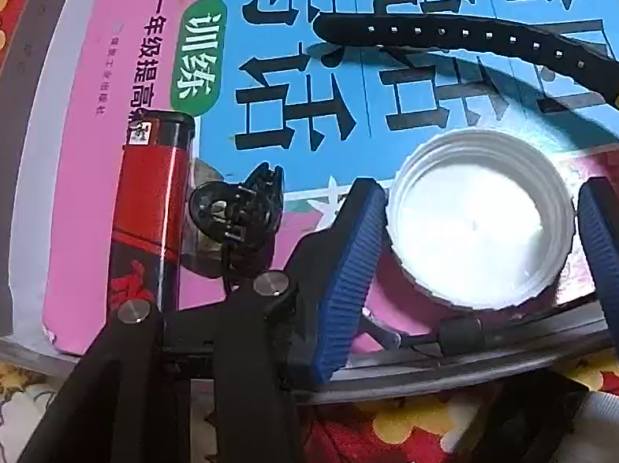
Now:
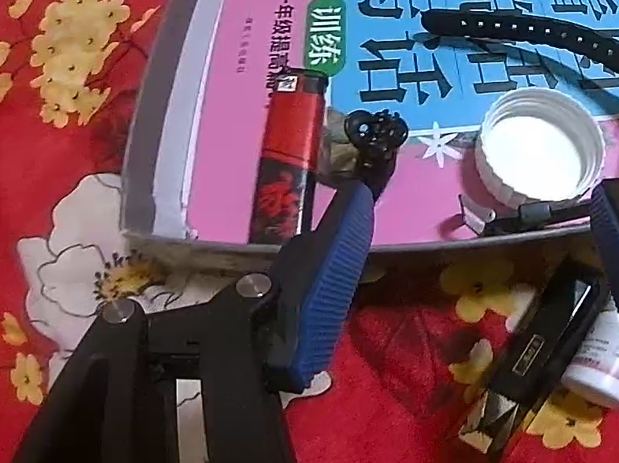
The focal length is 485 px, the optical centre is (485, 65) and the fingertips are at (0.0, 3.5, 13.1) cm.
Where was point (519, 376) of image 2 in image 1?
out of view
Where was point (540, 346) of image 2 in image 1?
out of view
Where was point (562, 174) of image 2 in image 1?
[510, 256]
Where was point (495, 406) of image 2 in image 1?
out of view
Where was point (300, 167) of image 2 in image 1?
[154, 253]
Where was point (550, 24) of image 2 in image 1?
[494, 27]
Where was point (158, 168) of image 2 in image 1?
[12, 249]
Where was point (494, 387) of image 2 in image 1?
out of view
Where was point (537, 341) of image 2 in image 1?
out of view
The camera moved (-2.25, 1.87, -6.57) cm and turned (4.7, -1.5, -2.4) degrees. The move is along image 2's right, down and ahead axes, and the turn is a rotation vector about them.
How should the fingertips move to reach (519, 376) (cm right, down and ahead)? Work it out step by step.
In image 1: out of view, so can't triangulate
Estimated depth ≈ 13.7 cm
Right of the camera ≈ 1.1 cm
Down from the camera ≈ 10.4 cm
From the fingertips = (right, down, depth) - fingertips = (1.1, 10.4, 13.7) - (0.0, 3.5, 13.1) = (1.1, 6.9, 0.6) cm
Is that point where the fingertips would close? no
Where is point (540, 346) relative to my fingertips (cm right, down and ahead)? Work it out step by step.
In image 1: out of view, so can't triangulate
Estimated depth ≈ 14.4 cm
Right of the camera ≈ 1.9 cm
Down from the camera ≈ 9.5 cm
From the fingertips = (right, down, depth) - fingertips = (1.9, 9.5, 14.4) - (0.0, 3.5, 13.1) = (1.9, 6.0, 1.3) cm
Is that point where the fingertips would close? no
